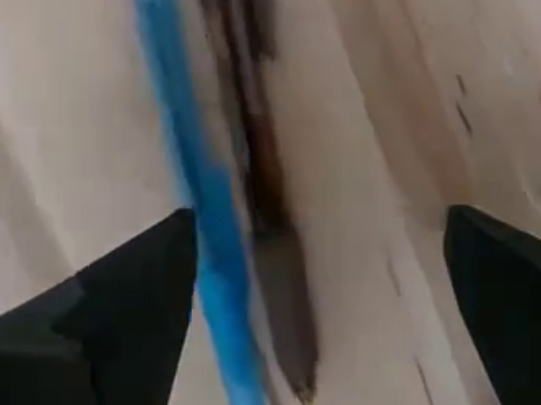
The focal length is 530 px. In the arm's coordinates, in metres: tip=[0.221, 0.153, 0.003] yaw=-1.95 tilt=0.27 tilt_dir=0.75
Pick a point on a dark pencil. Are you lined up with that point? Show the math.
Dark pencil: at (262, 174)
Spot straight below the gripper: (330, 206)
Error right in the image ≈ -0.016 m
Error up in the image ≈ 0.007 m
Image right, in the arm's axes = (cos(yaw), sin(yaw)) = (cos(-1.95), sin(-1.95)) = (-0.370, -0.929)
Image up, in the arm's axes = (-sin(yaw), cos(yaw)) = (0.929, -0.370)
Move = error right * image right + error up * image up = -0.016 * (-0.370, -0.929) + 0.007 * (0.929, -0.370) = (0.012, 0.012) m
Goal = tip + move = (0.221, 0.153) + (0.012, 0.012) = (0.233, 0.165) m
Length of the move = sqrt(0.012^2 + 0.012^2) = 0.017 m
Lined up (within 0.02 m)? 0.017 < 0.02, so yes
